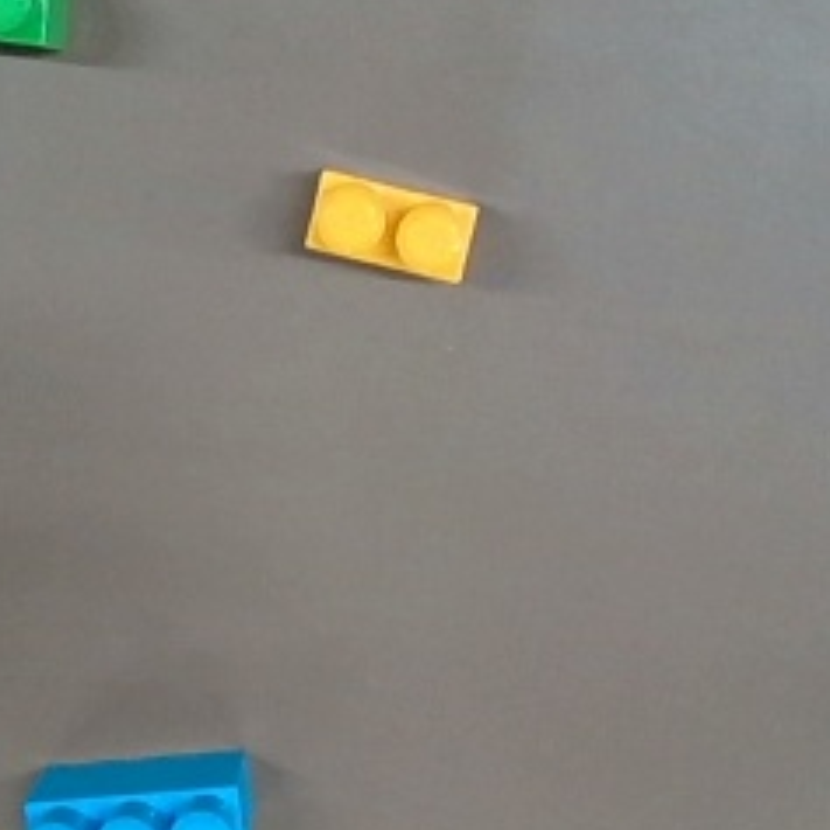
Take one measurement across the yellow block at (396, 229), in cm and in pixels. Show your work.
True size: about 6.4 cm
Edges: (309, 207), (472, 248)
Size in the image = sqrt((472 - 309)^2 + (248 - 207)^2) = 168 px
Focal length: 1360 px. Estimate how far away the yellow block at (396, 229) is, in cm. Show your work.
Depth = focal length * true size / size in the image = 1360 * 6.4 / 168 = 51.8 cm
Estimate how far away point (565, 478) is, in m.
0.589
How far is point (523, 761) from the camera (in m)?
0.623
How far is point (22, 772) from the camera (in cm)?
62.8
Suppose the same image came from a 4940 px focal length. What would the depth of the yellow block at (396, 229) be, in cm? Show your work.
Depth = focal length * true size / size in the image = 4940 * 6.4 / 168 = 188.2 cm
